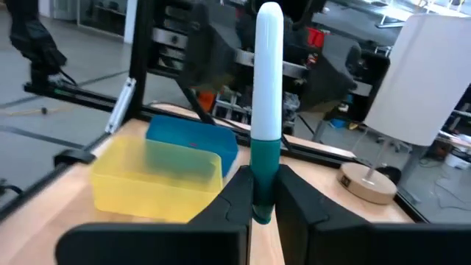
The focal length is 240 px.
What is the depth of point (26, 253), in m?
0.258
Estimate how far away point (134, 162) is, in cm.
42.9
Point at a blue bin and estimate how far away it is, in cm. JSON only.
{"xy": [196, 135], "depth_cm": 55.4}
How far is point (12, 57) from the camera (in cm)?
316.5
